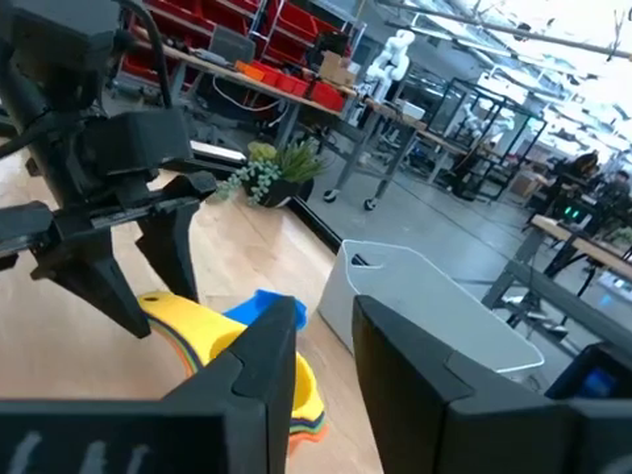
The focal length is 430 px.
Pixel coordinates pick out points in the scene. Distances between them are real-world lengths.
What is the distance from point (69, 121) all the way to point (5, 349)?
150 mm

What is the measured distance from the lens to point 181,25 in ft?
11.175

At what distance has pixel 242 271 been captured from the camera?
470mm

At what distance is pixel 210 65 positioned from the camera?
306.9 centimetres

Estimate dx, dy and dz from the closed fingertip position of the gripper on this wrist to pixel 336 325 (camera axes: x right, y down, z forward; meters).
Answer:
(0.019, 0.072, 0.330)

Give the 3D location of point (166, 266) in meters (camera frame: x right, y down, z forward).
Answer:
(-0.111, 0.022, 0.309)

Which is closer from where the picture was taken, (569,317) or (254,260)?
(254,260)

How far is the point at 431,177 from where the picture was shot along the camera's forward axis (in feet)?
18.327

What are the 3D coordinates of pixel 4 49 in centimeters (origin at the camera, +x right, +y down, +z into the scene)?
(-17.6, -10.6, 22.6)

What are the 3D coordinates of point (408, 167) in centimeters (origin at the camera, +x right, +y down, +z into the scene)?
(118.3, -89.1, 563.5)

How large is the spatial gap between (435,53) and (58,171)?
565.5cm

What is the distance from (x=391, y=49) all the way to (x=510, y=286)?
78.74 inches

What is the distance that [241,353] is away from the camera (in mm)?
72

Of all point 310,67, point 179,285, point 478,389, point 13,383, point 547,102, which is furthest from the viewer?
point 547,102

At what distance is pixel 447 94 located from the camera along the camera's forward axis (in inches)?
205.94

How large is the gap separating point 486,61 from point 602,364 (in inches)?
164.68

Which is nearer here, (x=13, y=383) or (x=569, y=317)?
(x=13, y=383)

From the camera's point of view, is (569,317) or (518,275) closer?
(569,317)

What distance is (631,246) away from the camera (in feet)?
8.176

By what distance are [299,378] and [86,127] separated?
0.694ft

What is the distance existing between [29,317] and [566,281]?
3.166m

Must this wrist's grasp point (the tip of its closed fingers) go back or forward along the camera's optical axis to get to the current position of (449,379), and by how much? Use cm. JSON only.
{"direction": "back", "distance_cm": 4.4}

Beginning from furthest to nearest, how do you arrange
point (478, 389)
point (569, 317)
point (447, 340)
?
point (569, 317) → point (447, 340) → point (478, 389)

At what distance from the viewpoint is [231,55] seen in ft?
11.286

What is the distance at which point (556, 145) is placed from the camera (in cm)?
510.6

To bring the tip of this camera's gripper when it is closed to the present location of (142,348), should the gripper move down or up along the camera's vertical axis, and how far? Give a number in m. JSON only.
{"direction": "down", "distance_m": 0.064}

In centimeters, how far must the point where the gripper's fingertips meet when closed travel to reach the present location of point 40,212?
18.7
